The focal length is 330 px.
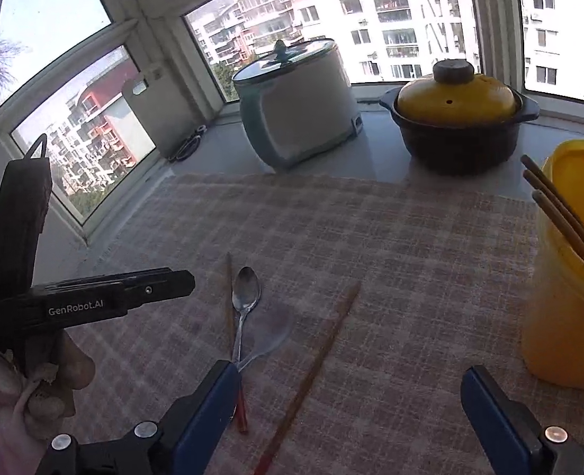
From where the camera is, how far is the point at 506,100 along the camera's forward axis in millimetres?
285

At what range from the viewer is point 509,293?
228 mm

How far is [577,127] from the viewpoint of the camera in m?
0.33

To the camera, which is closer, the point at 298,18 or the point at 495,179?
the point at 495,179

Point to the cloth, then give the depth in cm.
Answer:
(397,252), 30.5 cm

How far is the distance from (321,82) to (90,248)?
0.59m

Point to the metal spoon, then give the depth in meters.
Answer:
[244,299], 0.337 meters

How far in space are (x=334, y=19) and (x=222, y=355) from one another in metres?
0.57

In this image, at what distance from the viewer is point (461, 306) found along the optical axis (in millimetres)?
240

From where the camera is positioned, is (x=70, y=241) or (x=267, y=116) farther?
(x=70, y=241)

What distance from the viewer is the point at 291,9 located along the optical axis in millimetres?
526

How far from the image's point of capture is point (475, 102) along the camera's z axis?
288mm

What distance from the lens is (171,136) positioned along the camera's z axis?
30.23 inches

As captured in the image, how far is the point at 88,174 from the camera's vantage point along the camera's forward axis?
67.3cm

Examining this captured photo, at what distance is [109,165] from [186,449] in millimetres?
809

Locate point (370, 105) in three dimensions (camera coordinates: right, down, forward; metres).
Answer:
(0.134, -0.245, 0.553)

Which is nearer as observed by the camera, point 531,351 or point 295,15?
point 531,351

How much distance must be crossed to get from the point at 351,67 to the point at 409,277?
46.9 cm

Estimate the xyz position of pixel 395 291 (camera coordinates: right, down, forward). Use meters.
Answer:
(0.091, 0.047, 0.276)
